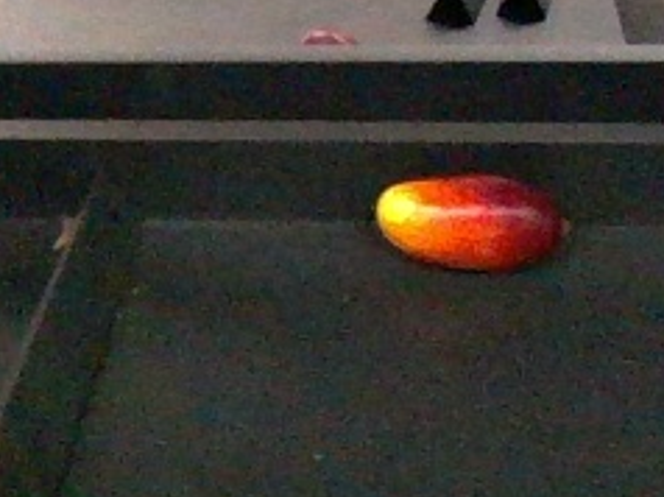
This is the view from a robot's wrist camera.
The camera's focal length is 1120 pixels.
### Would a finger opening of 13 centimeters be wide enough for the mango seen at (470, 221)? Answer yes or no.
yes

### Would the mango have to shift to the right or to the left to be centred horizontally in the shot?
left

